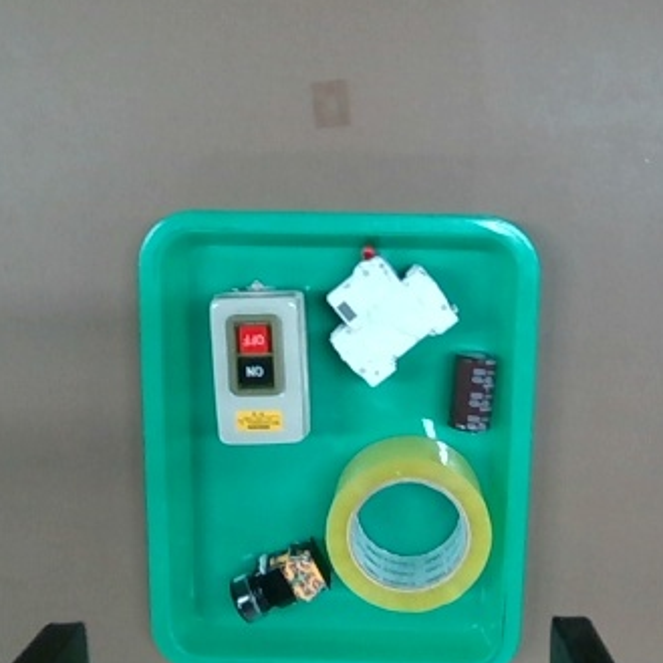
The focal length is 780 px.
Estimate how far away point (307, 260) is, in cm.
53.2
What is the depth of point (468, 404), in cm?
52.1
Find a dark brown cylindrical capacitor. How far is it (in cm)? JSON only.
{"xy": [476, 369], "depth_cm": 51.7}
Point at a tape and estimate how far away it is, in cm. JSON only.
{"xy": [404, 583], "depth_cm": 53.3}
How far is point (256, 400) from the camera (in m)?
0.500
